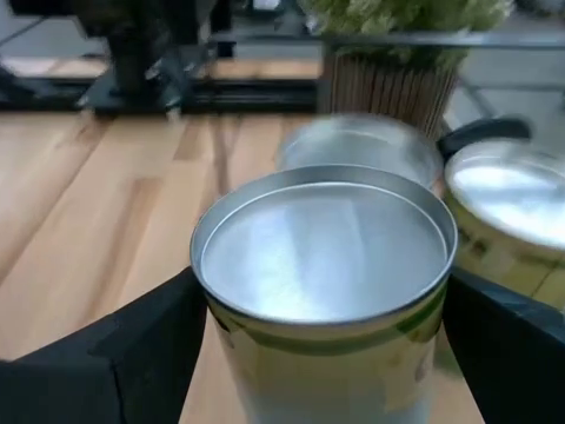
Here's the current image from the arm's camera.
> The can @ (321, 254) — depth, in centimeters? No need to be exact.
9 cm
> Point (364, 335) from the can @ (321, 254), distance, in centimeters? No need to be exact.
3 cm
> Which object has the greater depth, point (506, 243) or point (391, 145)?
point (391, 145)
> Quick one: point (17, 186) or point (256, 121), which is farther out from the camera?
point (256, 121)
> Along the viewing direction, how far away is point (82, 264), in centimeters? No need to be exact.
31 cm
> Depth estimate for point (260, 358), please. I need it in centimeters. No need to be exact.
8 cm
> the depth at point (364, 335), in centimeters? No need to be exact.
7 cm
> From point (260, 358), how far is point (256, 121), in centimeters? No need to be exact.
43 cm
